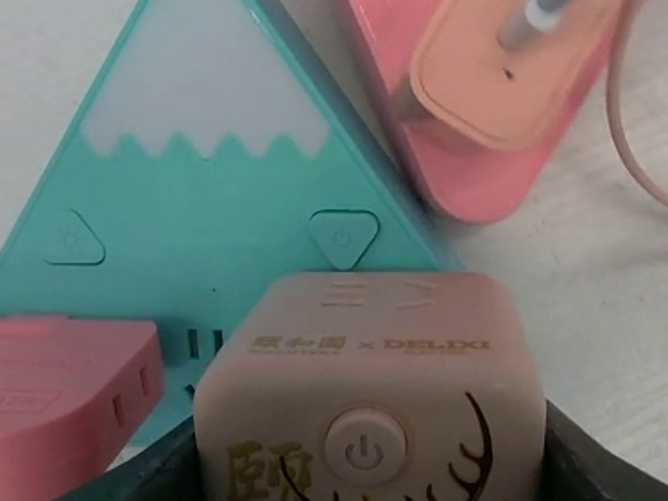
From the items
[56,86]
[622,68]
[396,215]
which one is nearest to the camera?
[396,215]

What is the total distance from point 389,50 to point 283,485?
0.329ft

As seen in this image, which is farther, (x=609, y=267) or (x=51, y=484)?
(x=609, y=267)

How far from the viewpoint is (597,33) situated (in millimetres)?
121

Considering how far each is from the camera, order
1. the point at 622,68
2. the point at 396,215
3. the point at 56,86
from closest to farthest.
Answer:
the point at 396,215
the point at 622,68
the point at 56,86

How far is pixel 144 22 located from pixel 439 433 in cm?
11.1

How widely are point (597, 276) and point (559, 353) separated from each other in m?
0.024

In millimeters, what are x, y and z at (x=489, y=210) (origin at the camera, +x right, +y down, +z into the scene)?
(37, -10, 165)

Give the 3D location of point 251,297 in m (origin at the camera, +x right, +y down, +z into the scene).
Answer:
(-0.019, 0.011, 0.169)

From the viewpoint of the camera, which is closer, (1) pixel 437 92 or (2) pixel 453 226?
(1) pixel 437 92

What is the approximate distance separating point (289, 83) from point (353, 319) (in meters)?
0.061

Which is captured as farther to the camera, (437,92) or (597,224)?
(597,224)

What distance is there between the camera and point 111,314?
0.578 ft

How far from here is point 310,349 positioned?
4.43 inches

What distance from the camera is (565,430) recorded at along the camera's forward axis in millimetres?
114

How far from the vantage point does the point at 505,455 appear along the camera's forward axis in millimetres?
105

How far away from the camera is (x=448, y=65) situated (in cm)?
12.3

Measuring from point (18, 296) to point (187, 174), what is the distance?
0.175 ft

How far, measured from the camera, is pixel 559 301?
191 millimetres

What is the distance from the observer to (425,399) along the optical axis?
10.6cm

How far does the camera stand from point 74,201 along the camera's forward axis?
171 mm

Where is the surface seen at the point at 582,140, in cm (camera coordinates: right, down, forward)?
(6.9, -3.1, 18.9)
